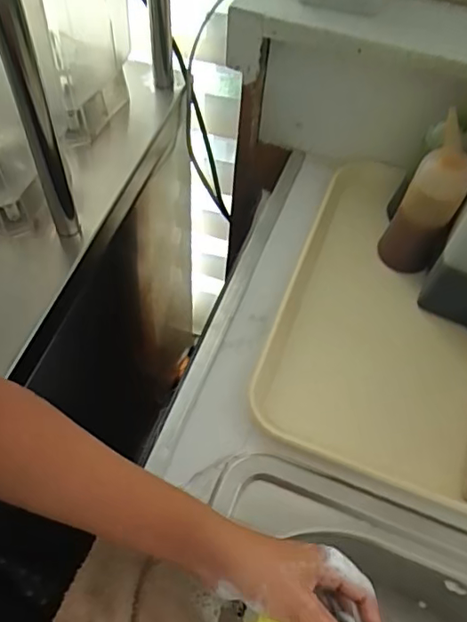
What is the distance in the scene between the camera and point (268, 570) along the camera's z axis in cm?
34.8

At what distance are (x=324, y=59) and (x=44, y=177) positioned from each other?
28.9 cm

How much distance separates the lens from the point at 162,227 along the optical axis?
101.5 cm

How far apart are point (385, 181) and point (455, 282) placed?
16.2 centimetres

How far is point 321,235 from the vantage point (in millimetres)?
616

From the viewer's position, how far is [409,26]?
513mm

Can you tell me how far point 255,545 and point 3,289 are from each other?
1.309ft

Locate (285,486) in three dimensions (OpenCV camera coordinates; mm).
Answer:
(42, 149, 468)

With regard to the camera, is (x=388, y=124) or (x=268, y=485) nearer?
(x=268, y=485)

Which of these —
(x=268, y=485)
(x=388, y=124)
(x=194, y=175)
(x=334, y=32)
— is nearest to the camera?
(x=268, y=485)

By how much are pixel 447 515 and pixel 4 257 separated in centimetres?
48.2

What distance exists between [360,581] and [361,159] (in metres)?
0.434

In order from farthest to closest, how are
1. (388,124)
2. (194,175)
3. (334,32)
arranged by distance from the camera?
(194,175) > (388,124) > (334,32)

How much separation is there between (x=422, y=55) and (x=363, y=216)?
165 millimetres

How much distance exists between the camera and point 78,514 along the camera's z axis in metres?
0.353

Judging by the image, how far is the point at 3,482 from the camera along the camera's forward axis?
341 mm

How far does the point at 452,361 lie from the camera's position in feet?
1.818

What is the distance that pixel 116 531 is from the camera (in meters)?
0.358

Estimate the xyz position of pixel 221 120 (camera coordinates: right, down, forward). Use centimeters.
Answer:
(-2.3, -28.4, 85.6)

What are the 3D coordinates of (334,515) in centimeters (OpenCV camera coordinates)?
(8.1, 17.1, 46.1)

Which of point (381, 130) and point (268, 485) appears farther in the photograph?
point (381, 130)

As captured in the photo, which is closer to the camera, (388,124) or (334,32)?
(334,32)

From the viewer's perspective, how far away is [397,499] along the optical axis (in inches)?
18.39
